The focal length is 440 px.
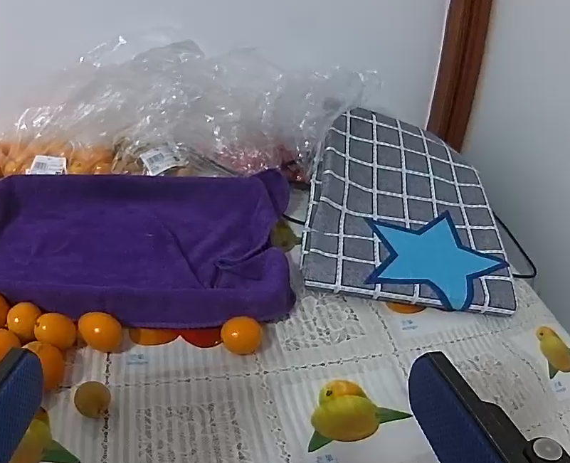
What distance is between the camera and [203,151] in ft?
1.848

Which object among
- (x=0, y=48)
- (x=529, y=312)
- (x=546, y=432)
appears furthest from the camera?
(x=0, y=48)

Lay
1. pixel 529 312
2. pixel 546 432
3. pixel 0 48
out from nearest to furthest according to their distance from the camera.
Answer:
pixel 546 432, pixel 529 312, pixel 0 48

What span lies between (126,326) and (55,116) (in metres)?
0.373

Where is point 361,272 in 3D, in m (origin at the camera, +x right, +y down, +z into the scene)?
(0.076, 0.039, 0.425)

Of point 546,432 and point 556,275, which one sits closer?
point 546,432

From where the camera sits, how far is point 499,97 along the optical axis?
2.042ft

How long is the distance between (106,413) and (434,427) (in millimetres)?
263

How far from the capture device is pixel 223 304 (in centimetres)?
35.9

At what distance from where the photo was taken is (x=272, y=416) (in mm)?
304

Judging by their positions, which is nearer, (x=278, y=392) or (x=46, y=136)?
(x=278, y=392)

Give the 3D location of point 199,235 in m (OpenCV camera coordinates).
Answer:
(-0.093, 0.005, 0.471)

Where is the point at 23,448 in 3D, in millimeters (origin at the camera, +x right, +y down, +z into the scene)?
(-178, 155, 239)

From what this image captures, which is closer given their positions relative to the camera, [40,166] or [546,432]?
[546,432]

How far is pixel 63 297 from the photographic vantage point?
13.17 inches

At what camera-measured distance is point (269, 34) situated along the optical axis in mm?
613

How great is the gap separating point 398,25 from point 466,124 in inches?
8.19

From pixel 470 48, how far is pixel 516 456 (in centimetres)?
72.2

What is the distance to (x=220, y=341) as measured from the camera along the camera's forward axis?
1.179 feet

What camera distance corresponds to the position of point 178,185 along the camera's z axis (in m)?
0.512

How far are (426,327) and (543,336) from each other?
0.138 m

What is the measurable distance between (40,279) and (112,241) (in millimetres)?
93

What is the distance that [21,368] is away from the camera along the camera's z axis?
9.1 centimetres
